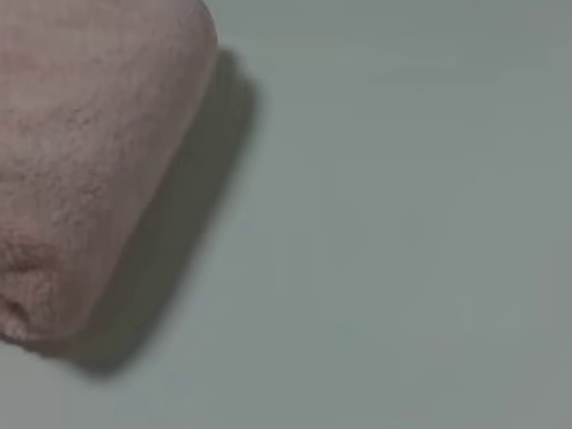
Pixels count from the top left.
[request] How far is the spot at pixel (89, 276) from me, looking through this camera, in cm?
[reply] 41.9
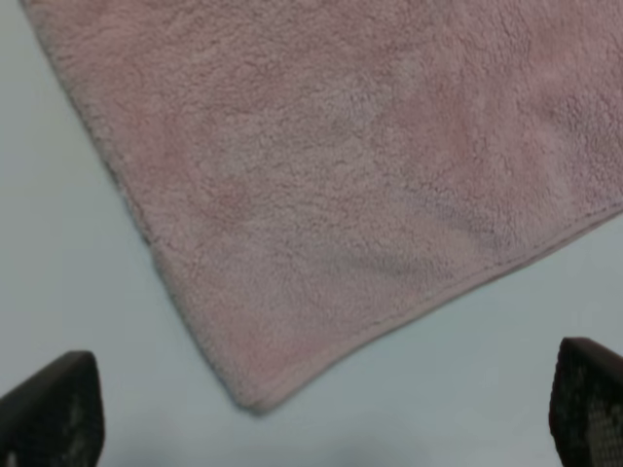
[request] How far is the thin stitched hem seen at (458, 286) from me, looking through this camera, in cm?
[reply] 25.8
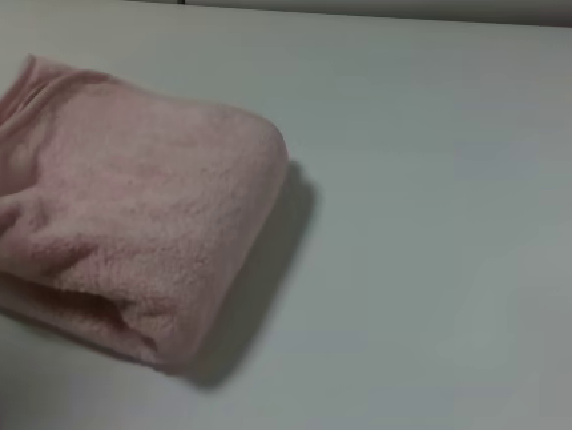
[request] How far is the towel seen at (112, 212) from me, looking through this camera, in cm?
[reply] 43.4
